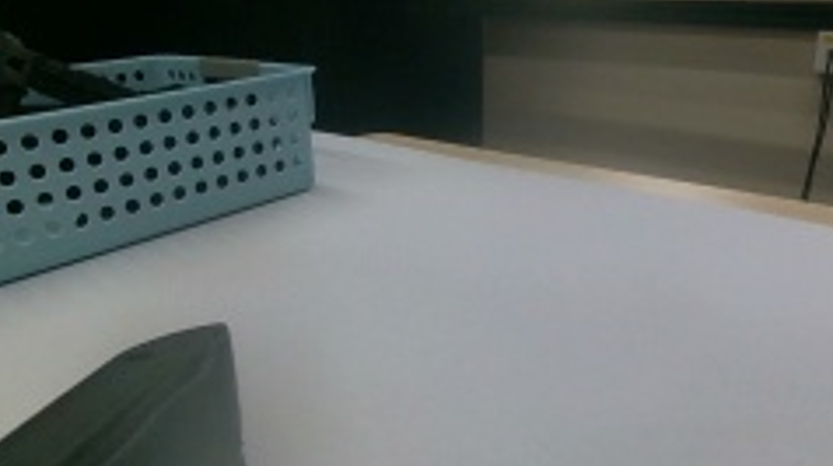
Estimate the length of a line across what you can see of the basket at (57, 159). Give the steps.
Physical span ≈ 8.0 cm
Edges: (38, 112), (80, 257)
Span in pixels = √((80 - 38)² + (257 - 112)²) = 151 px
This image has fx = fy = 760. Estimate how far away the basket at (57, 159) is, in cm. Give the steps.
Depth = focal length × physical span / span in pixels = 760 × 8.0 / 151 = 40.3 cm
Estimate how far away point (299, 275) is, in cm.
40.6
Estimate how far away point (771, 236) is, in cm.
43.6
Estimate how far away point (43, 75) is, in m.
0.454
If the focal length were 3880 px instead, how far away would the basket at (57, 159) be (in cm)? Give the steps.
Depth = focal length × physical span / span in pixels = 3880 × 8.0 / 151 = 205.6 cm
